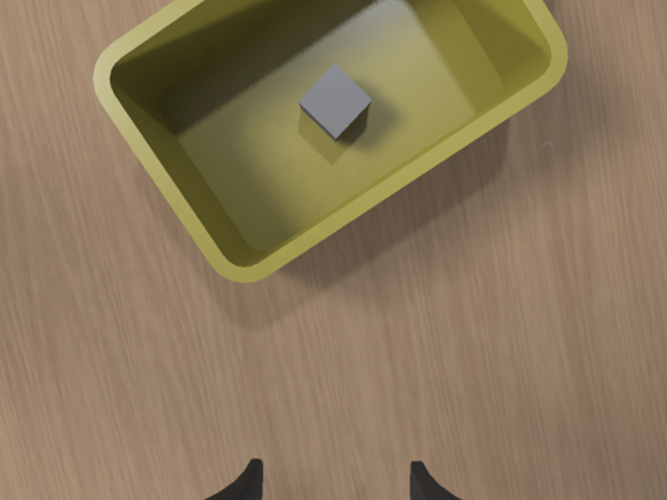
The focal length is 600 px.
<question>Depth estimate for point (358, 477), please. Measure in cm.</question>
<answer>about 25.6 cm</answer>
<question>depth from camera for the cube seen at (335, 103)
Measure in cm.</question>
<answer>about 22.0 cm</answer>
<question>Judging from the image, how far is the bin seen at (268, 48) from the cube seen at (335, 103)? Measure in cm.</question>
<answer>about 4.0 cm</answer>
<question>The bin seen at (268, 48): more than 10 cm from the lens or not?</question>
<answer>yes</answer>
